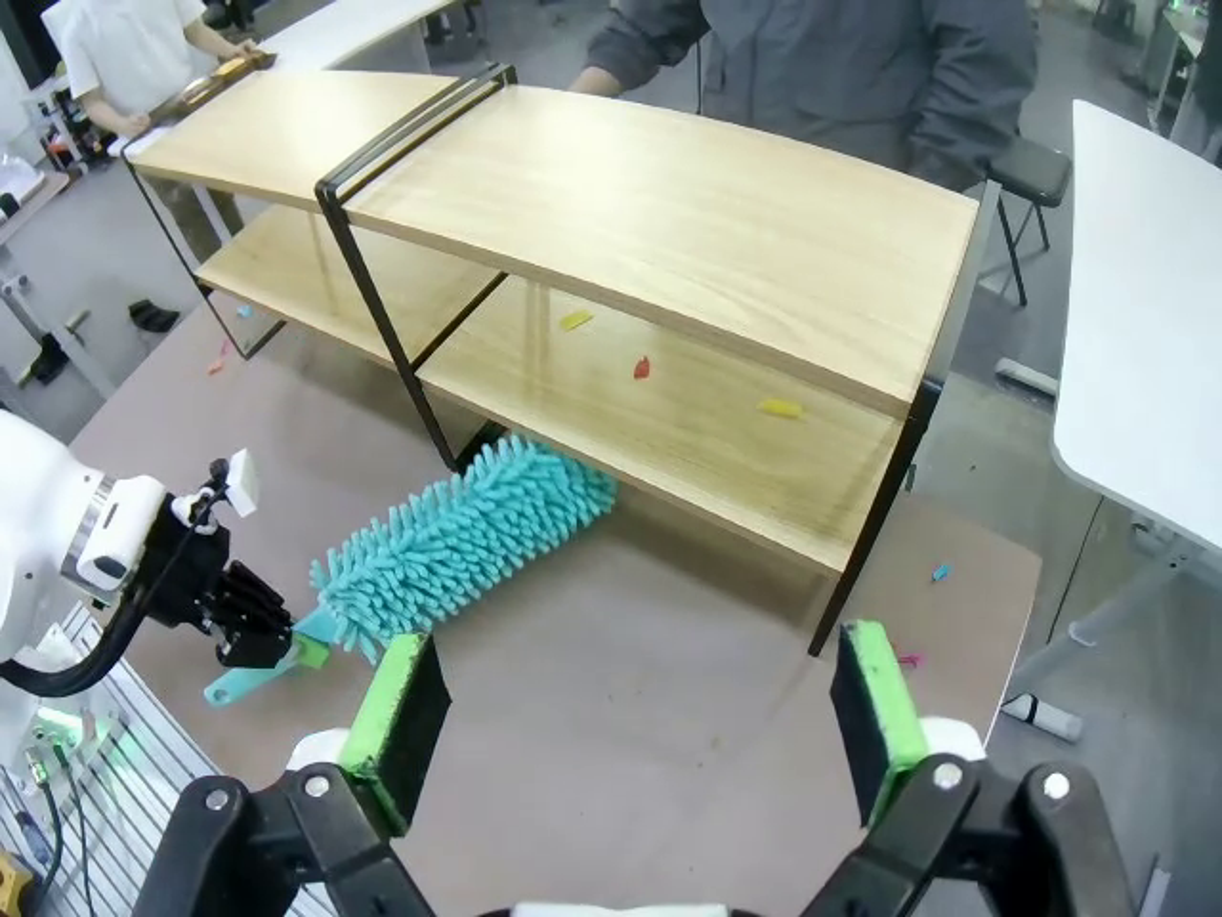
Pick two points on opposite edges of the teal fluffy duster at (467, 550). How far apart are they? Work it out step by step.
Real size: about 9.2 cm
Opposite edges: (427, 489), (491, 586)
Size in the image = sqrt((491 - 427)^2 + (586 - 489)^2) = 116 px
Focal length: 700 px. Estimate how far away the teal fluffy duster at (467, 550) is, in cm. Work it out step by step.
Depth = focal length * real size / size in the image = 700 * 9.2 / 116 = 55.5 cm
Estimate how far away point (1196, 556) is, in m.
0.651
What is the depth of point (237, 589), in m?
0.444
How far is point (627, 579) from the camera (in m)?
0.585
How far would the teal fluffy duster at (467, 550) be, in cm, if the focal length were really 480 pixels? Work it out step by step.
Depth = focal length * real size / size in the image = 480 * 9.2 / 116 = 38.1 cm
